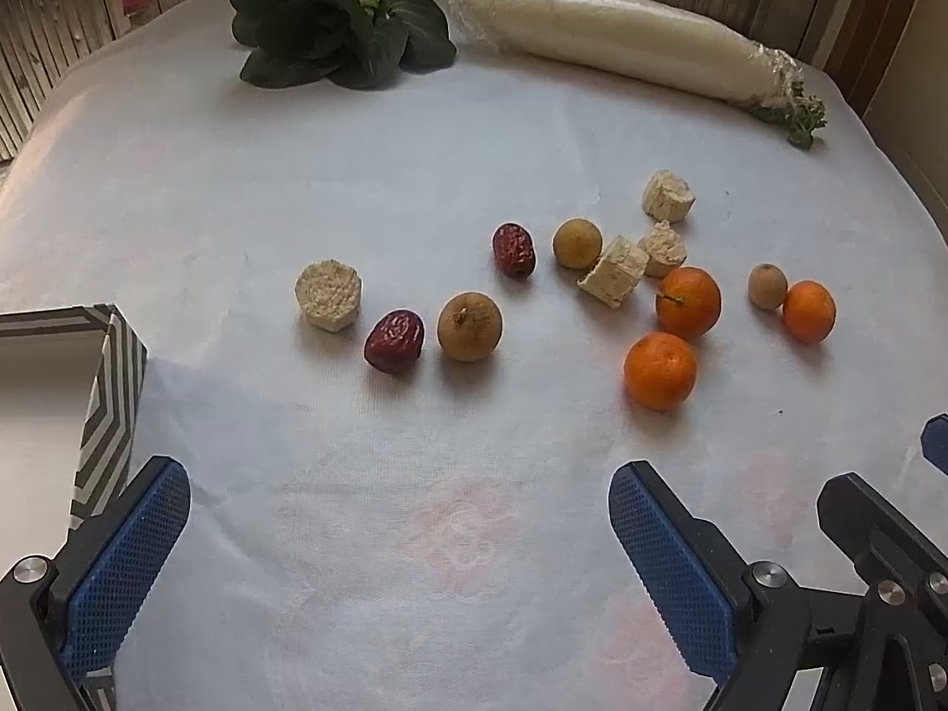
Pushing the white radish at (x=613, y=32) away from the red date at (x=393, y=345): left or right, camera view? right
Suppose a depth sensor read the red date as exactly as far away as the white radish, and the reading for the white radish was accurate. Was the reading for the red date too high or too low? too high
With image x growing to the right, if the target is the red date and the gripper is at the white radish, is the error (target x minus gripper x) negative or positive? negative
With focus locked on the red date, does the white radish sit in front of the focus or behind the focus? behind the focus
